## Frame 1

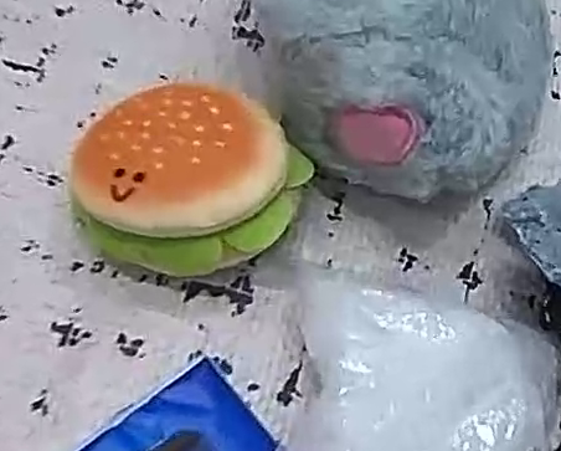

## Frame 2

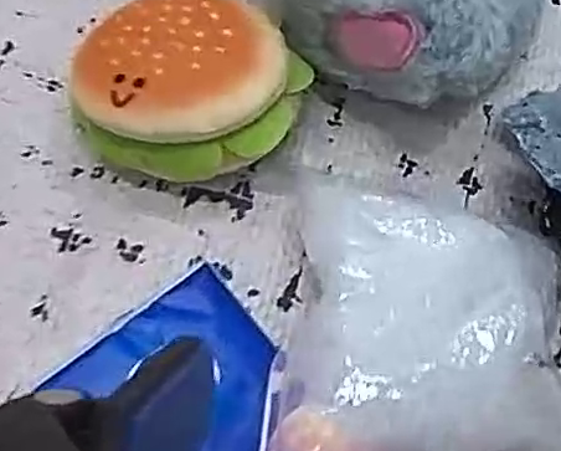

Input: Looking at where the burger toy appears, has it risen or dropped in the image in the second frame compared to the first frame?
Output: Risen
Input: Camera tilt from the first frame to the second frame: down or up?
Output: Down
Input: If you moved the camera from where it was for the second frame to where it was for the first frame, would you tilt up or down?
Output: Up
